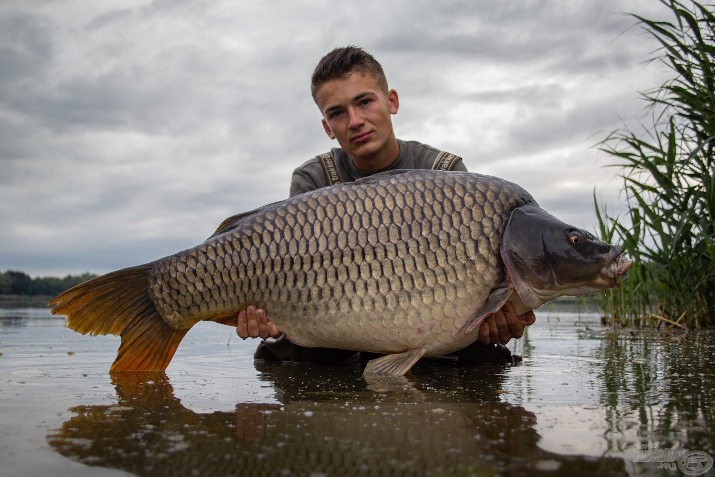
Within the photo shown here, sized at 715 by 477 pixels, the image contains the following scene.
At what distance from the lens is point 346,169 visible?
3314mm

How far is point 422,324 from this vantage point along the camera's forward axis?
2.01 meters

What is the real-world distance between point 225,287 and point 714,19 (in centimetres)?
335

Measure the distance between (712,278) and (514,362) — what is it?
199cm

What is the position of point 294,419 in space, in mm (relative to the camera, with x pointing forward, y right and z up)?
(1234, -135, -384)

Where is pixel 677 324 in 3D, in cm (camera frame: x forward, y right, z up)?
(407, 224, -60)

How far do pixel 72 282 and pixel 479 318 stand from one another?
55.5ft

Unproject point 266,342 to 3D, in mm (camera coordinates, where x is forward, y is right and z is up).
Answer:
(2775, -433, -495)

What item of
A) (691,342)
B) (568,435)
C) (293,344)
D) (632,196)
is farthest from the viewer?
(632,196)

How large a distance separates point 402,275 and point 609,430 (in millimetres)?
988

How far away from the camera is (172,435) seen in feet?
3.56

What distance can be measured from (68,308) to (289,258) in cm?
83

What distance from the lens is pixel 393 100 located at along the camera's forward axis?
3588 millimetres

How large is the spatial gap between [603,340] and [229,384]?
2.66 m

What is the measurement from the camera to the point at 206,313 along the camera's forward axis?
2176mm

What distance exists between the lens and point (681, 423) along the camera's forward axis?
3.78ft

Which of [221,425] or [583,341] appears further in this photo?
[583,341]

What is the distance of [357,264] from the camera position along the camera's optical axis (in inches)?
80.0

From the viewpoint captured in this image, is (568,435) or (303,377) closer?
(568,435)

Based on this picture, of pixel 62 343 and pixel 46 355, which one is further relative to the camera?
pixel 62 343

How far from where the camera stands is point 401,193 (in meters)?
2.07

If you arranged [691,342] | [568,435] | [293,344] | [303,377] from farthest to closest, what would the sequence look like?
[691,342] → [293,344] → [303,377] → [568,435]

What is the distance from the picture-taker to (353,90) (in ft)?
10.2
